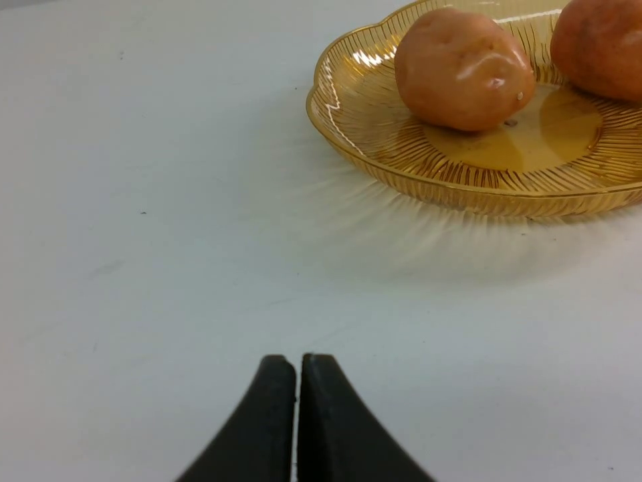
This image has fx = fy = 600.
> Please verify whether the lens is less than 60 cm from the point at column 58, row 414. Answer yes or no.
yes
> The point at column 77, row 290 is it farther from camera than the point at column 390, row 361? Answer yes or no.
yes
> In this picture, how far from the camera is the point at column 173, row 130? Reply in plain English.
43.6 cm, roughly.
